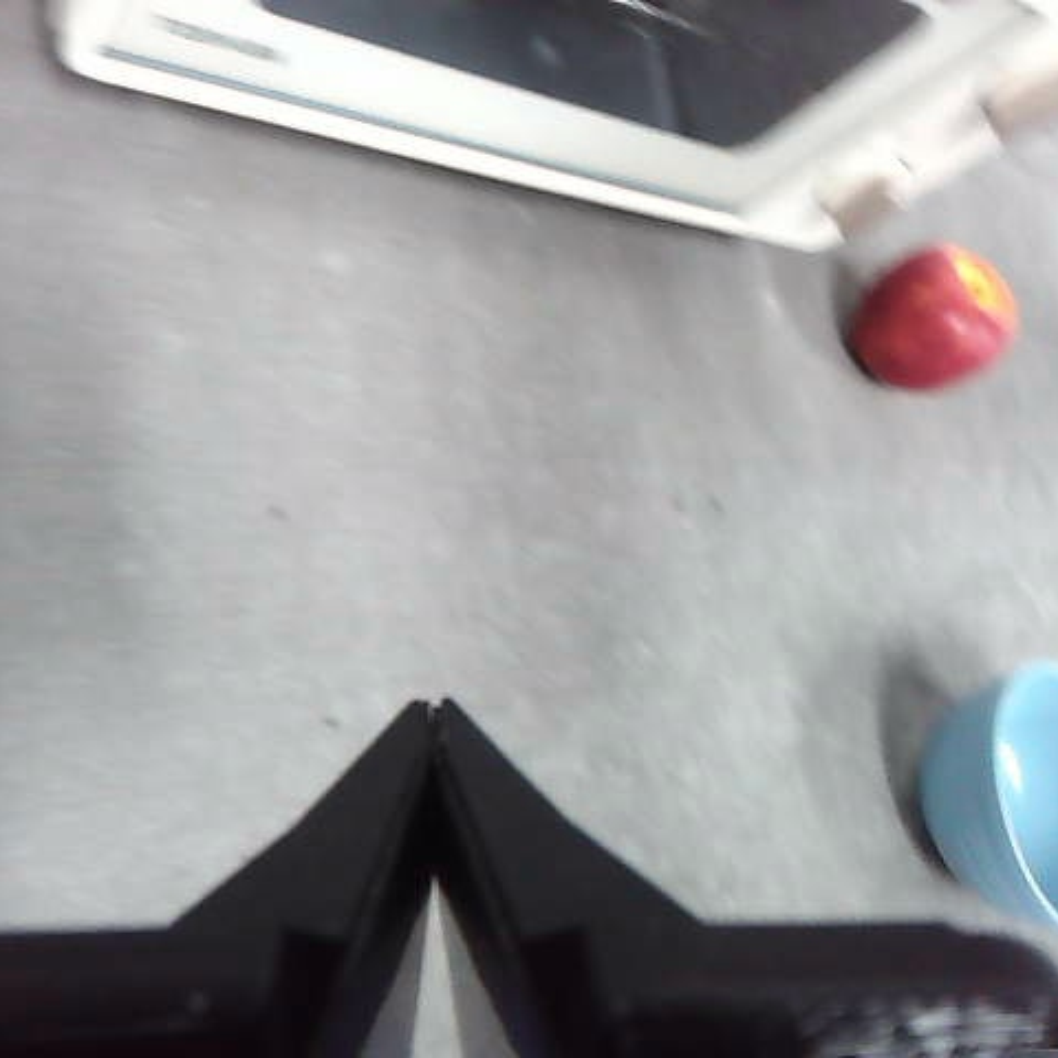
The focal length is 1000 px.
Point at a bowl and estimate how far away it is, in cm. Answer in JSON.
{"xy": [1028, 801], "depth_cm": 49.0}
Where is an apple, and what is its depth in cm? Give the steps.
Pixel: (933, 314)
Edge pixels: (888, 266), (973, 376)
Size in pixels = sqrt((973 - 888)^2 + (376 - 266)^2) = 139 px
Physical size: about 7.1 cm
Depth = focal length * physical size / size in pixels = 1000 * 7.1 / 139 = 51.1 cm
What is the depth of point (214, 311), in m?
0.349
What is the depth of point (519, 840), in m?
0.092
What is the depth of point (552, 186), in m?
0.413
